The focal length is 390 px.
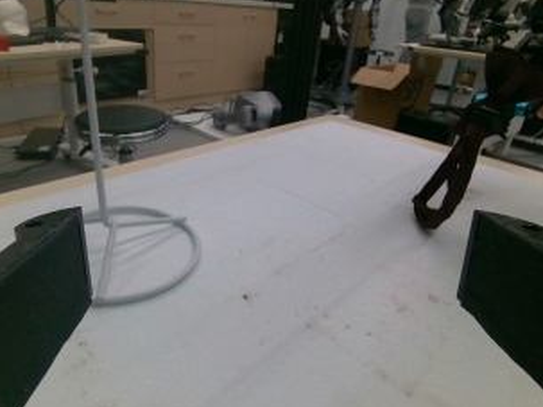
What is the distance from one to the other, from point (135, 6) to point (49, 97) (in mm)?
1040

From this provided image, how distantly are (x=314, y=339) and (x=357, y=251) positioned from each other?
12.1 centimetres

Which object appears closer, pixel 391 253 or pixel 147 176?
pixel 391 253

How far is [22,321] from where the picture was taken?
6.1 centimetres

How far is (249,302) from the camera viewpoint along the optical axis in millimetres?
285

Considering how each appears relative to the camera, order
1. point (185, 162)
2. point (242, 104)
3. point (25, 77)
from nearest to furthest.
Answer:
1. point (185, 162)
2. point (25, 77)
3. point (242, 104)

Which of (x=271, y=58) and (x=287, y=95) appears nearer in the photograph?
(x=287, y=95)

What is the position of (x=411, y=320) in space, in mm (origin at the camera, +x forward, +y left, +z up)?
(291, -100, -84)

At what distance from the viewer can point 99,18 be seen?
228.6 centimetres

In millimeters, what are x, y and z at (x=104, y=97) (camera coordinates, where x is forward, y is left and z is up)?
(2566, 1144, 727)

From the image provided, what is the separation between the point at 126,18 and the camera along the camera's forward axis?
2.413 meters

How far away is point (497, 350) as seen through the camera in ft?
0.903

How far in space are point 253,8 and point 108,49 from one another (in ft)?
6.600

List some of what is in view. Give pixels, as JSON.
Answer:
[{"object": "bow tie", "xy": [456, 174]}]

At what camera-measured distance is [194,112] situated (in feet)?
9.675

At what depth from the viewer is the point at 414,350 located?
0.265 m

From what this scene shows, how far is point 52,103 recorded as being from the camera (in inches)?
69.92

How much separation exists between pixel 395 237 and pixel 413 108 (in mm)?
2229
